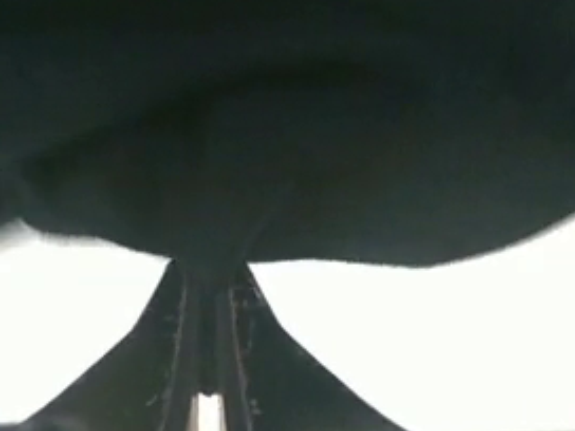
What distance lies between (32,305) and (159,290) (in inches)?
3.61

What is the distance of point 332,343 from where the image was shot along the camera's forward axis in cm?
20.1

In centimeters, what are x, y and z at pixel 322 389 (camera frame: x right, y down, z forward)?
(0.3, 1.8, 8.8)

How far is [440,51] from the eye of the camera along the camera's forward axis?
0.553 feet

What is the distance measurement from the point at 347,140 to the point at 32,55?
0.069 meters

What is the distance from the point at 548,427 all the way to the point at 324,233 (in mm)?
78

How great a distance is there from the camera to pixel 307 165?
17.8cm

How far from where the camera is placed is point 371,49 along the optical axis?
0.168 m

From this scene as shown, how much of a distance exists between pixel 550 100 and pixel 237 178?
0.067 metres

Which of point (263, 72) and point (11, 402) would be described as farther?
point (11, 402)

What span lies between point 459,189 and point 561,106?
0.087 feet

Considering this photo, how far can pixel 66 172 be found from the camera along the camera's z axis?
0.594 ft

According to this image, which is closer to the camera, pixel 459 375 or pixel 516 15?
pixel 516 15

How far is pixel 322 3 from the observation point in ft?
0.536

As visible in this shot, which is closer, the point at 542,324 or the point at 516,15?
the point at 516,15

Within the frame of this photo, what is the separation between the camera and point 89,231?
189 mm

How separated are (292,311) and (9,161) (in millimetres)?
74

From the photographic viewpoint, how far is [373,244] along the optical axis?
187 millimetres

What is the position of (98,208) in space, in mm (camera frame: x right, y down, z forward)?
(-43, -2, 183)

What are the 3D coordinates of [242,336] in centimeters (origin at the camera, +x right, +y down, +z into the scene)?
(-0.6, 1.5, 10.4)

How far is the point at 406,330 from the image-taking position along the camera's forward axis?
0.199m
